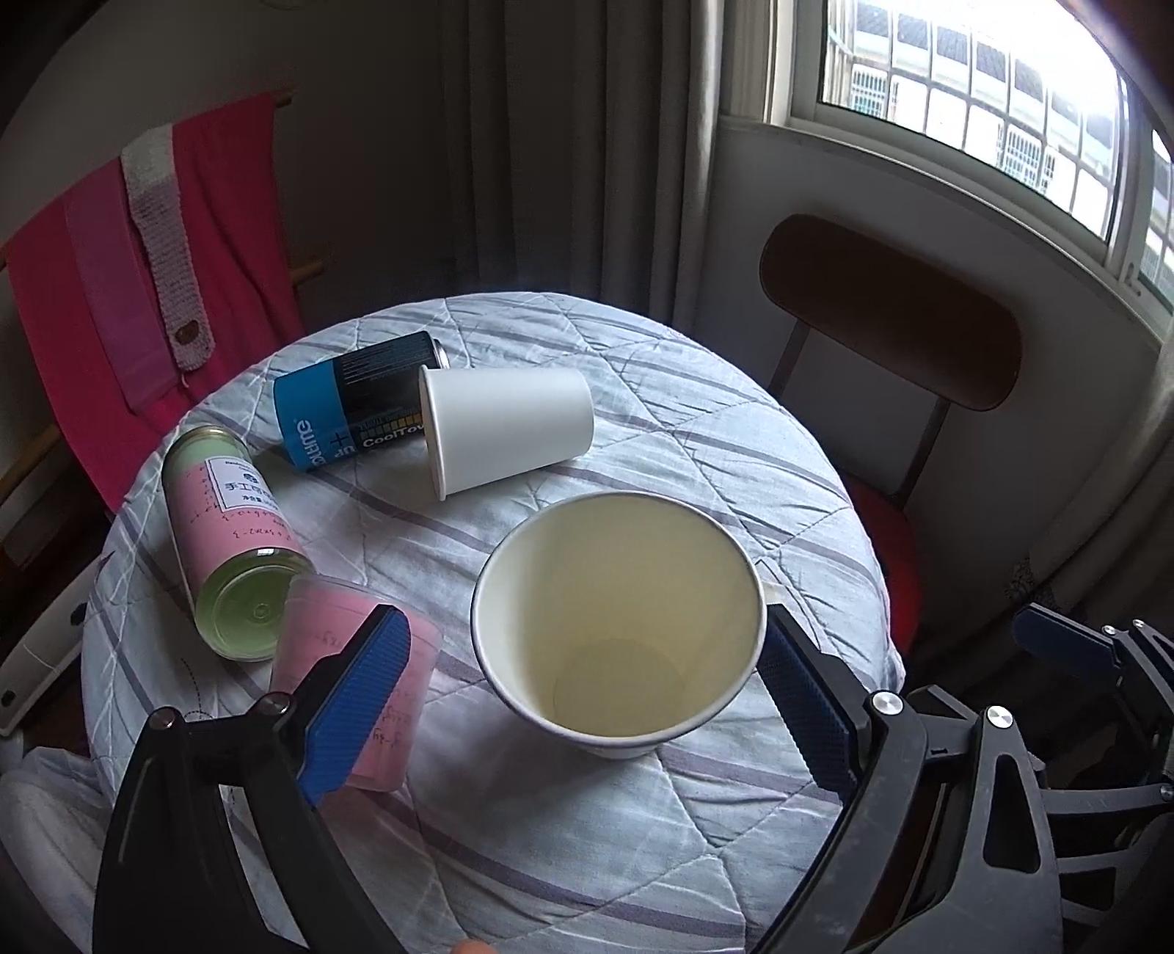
The actual distance between the pink translucent plastic tumbler at pixel (328,610) and the white paper cup at pixel (491,422) is close to 11.8 cm.
Looking at the pink translucent plastic tumbler at pixel (328,610) and the white paper cup at pixel (491,422), the camera sits closer to the pink translucent plastic tumbler.
The physical width of the white paper cup at pixel (491,422) comes out to 5.6 cm.
